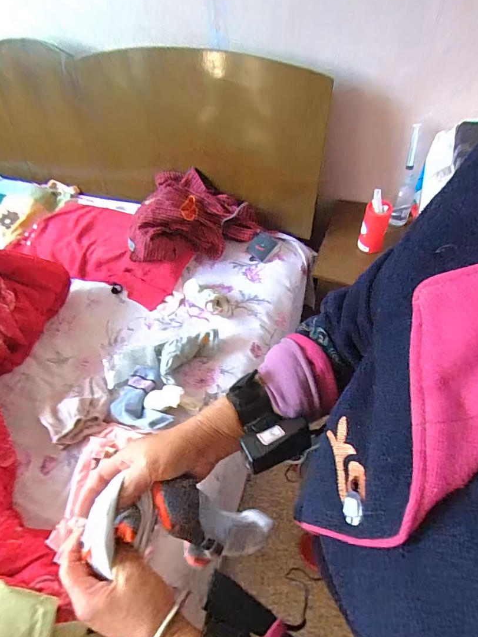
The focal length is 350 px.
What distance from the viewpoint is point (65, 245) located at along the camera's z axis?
1.100 metres

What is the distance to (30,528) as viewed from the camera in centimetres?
72.7

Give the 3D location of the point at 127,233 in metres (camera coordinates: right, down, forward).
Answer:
(-0.322, -0.246, 1.043)

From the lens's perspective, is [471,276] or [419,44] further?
[419,44]

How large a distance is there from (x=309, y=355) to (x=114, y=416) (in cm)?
59.9

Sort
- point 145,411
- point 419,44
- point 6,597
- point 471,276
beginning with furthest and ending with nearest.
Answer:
point 419,44, point 145,411, point 6,597, point 471,276

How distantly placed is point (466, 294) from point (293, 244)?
37.35 inches

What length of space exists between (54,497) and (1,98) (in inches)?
48.00

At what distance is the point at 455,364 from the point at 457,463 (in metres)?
0.045

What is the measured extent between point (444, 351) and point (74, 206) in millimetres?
1266

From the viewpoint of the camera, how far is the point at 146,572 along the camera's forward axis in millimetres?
308

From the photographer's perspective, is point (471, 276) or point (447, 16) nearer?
point (471, 276)

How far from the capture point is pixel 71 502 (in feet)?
2.351

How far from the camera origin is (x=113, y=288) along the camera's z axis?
1.052 m

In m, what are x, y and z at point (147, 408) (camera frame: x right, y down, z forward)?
(-0.212, 0.210, 0.820)

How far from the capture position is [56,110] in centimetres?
123.4

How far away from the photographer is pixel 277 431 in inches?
13.05

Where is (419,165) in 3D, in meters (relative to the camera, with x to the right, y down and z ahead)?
(0.515, -0.433, 0.977)

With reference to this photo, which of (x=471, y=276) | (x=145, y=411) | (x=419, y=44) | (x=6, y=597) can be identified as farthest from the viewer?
(x=419, y=44)

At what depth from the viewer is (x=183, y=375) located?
0.876m

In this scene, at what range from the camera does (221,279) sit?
1.029 m

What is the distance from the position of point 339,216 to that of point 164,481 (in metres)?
0.961

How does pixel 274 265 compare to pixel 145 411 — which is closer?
pixel 145 411
